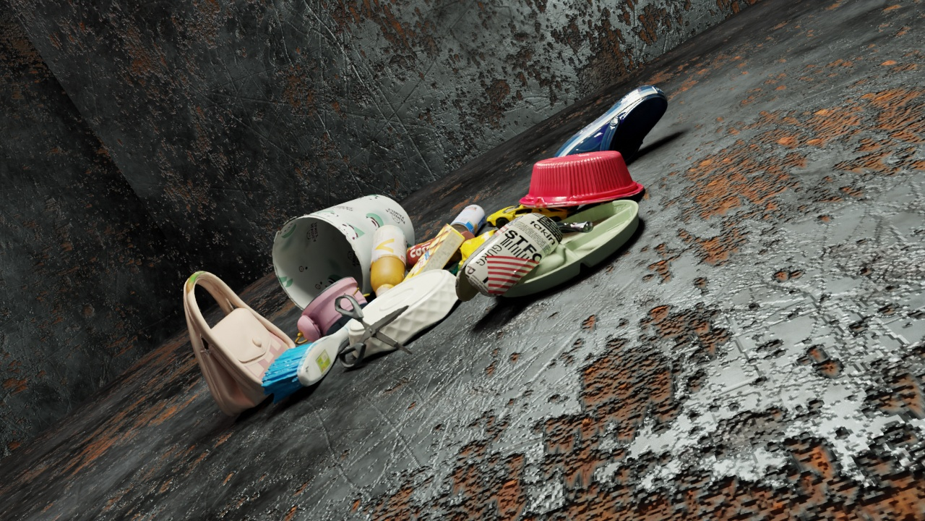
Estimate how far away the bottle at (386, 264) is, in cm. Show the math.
Edges: (389, 224), (385, 292)
Real size ≈ 13.0 cm
Size in pixels = √((389 - 385)² + (292 - 224)²) = 68 px
Focal length ≈ 660 px
Distance from the camera = focal length · real size / size in pixels = 660 · 13.0 / 68 = 126.2 cm
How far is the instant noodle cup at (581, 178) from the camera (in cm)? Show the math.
Edges: (519, 203), (643, 186)
Real size ≈ 19.6 cm
Size in pixels = √((643 - 519)² + (203 - 186)²) = 125 px
Distance from the camera = focal length · real size / size in pixels = 660 · 19.6 / 125 = 103.5 cm
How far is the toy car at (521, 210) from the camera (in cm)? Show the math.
Edges: (486, 218), (571, 209)
Real size ≈ 13.9 cm
Size in pixels = √((571 - 486)² + (218 - 209)²) = 85 px
Distance from the camera = focal length · real size / size in pixels = 660 · 13.9 / 85 = 107.9 cm
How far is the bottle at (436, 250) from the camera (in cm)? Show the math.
Edges: (406, 276), (471, 233)
Real size ≈ 15.1 cm
Size in pixels = √((471 - 406)² + (276 - 233)²) = 78 px
Distance from the camera = focal length · real size / size in pixels = 660 · 15.1 / 78 = 127.8 cm
